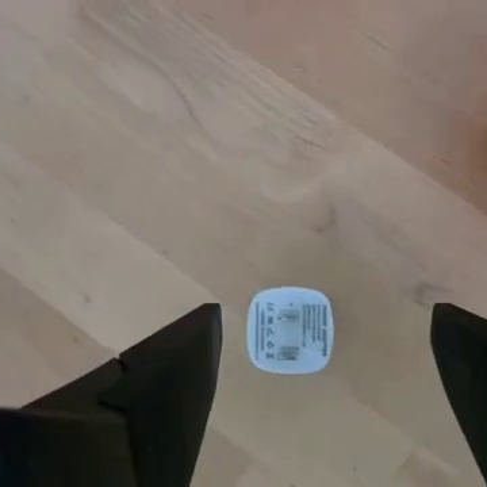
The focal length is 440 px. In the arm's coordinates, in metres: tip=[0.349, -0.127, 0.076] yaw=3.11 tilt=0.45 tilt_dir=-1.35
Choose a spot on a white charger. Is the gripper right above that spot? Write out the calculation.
White charger: pixel (291, 329)
Going straight down, the gripper lands at: (329, 312)
Gap right in the image ≈ -0.013 m
Gap up in the image ≈ -0.005 m
Image right, in the arm's axes = (cos(yaw), sin(yaw)) = (cos(3.11), sin(3.11)) = (-1.000, 0.032)
Image up, in the arm's axes = (-sin(yaw), cos(yaw)) = (-0.032, -1.000)
Move = gap right · image right + gap up · image up = -0.013 · (-1.000, 0.032) + (-0.005) · (-0.032, -1.000) = (0.013, 0.005) m
Goal = tip + move = (0.349, -0.127) + (0.013, 0.005) = (0.362, -0.122) m
Distance to move = √(0.013² + 0.005²) = 0.014 m
Lined up (within 0.02 m)? 0.014 < 0.02, so yes
